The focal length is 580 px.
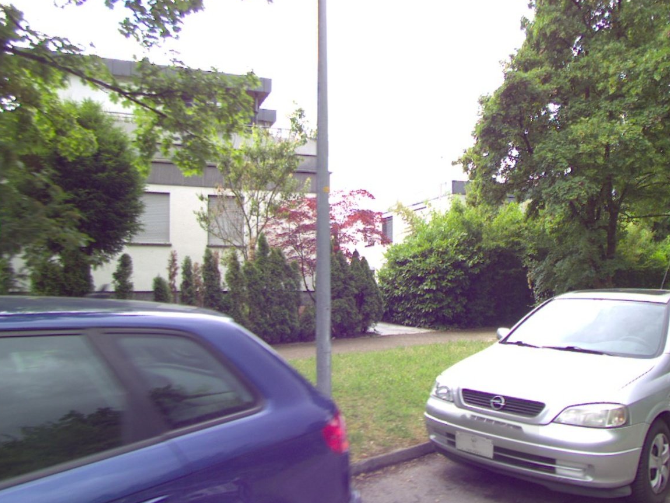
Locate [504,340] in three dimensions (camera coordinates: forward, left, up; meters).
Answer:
(5.31, -1.56, -0.79)

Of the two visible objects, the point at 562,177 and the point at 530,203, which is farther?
the point at 530,203

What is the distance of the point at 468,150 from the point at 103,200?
849 cm

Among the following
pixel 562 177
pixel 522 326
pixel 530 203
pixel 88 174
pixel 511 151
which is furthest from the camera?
pixel 530 203

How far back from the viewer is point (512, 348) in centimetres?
485

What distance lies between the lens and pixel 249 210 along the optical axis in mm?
13338

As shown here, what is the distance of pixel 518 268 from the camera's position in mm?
17945

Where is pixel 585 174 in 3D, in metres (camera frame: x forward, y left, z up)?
(11.34, -4.89, 1.43)

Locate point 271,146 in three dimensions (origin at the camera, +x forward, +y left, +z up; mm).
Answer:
(13432, 1464, 2320)

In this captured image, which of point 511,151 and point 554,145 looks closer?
point 554,145

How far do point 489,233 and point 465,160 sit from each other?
97.4 inches

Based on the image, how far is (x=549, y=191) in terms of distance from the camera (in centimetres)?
1190

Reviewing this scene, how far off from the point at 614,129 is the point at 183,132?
843 cm

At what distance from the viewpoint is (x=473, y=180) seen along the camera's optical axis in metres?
15.2

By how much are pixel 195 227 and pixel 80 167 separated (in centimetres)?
765

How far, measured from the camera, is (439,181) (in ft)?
85.0

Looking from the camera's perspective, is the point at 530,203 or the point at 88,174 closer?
the point at 88,174

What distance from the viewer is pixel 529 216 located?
15.9m

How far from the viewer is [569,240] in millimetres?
14519

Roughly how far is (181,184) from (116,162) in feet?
23.3

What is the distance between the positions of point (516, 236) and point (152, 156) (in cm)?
1235

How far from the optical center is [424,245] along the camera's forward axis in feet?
53.3

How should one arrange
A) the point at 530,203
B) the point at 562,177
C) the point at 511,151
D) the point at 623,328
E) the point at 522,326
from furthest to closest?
the point at 530,203 > the point at 511,151 > the point at 562,177 > the point at 623,328 > the point at 522,326
